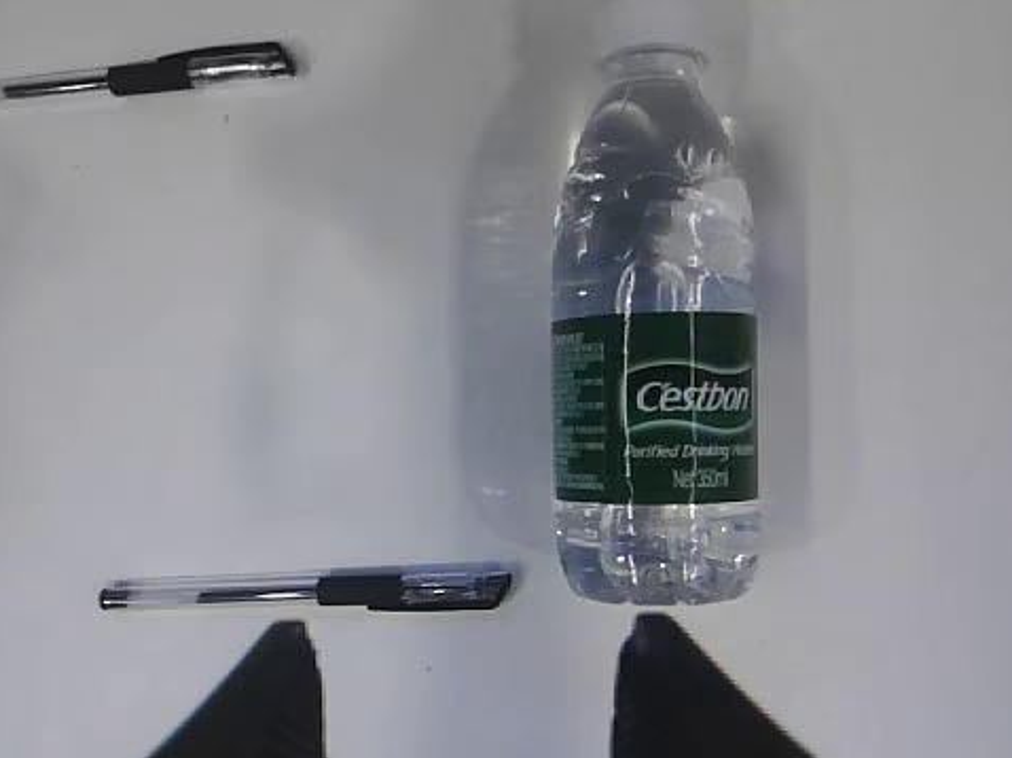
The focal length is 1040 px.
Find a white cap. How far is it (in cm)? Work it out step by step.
Pixel: (657, 15)
Edge pixels: (600, 24), (695, 16)
Size in the image = √((695 − 600)² + (24 − 16)²) = 95 px
Real size ≈ 2.7 cm
Depth = focal length × real size / size in the image = 1040 × 2.7 / 95 = 29.6 cm
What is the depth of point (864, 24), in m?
0.325
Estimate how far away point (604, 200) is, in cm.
29.5
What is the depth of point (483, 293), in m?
0.353
